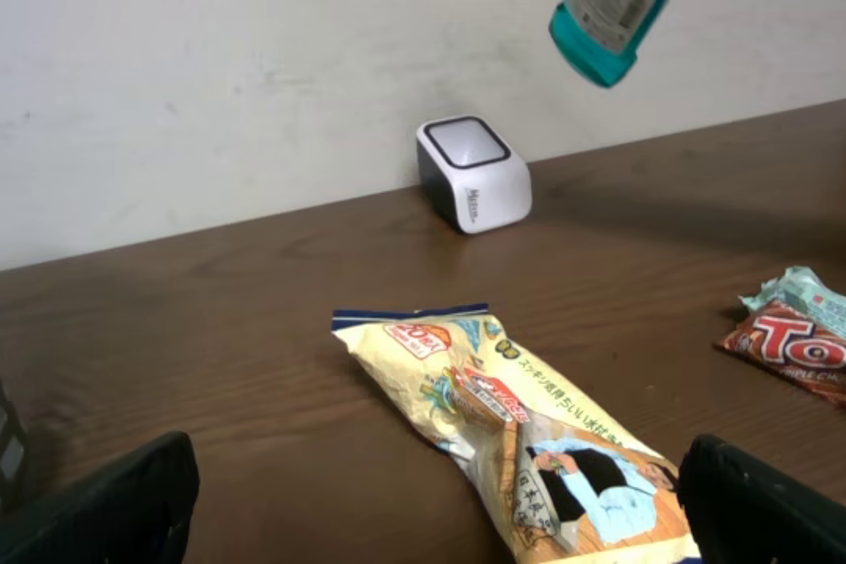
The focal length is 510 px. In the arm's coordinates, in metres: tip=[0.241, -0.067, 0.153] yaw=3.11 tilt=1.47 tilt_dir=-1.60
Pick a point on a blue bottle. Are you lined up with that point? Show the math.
Blue bottle: at (599, 28)
Going straight down, the gripper lands: below the picture
Gap right in the picture ≈ 0.122 m
Gap up in the picture ≈ 0.352 m
Picture right, in the arm's axes = (cos(yaw), sin(yaw)) = (cos(3.11), sin(3.11)) = (-1.000, 0.032)
Picture up, in the arm's axes = (-sin(yaw), cos(yaw)) = (-0.032, -1.000)
Move = gap right × picture right + gap up × picture up = 0.122 × (-1.000, 0.032) + 0.352 × (-0.032, -1.000) = (-0.133, -0.348) m
Target = tip + move = (0.241, -0.067) + (-0.133, -0.348) = (0.108, -0.415) m
Length of the move = √((-0.133)² + (-0.348)²) = 0.373 m
Lined up (within 0.02 m)? 0.373 ≥ 0.02, so no
